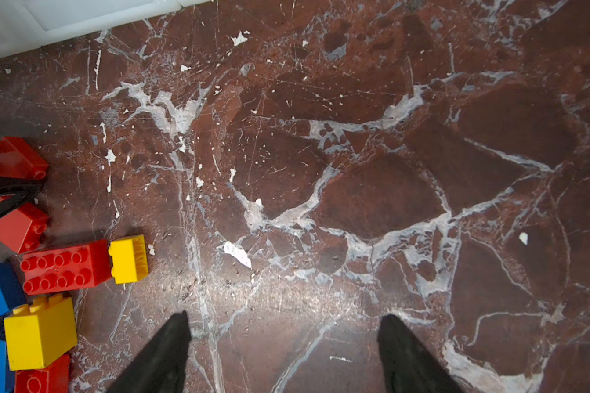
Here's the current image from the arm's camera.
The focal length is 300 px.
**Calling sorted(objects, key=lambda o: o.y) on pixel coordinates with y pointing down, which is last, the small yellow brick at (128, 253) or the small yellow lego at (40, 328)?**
The small yellow lego

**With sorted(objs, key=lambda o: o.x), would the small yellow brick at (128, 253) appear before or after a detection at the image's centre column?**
Before

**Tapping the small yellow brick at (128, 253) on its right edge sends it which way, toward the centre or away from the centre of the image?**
Away from the centre

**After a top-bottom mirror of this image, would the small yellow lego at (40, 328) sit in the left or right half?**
Left

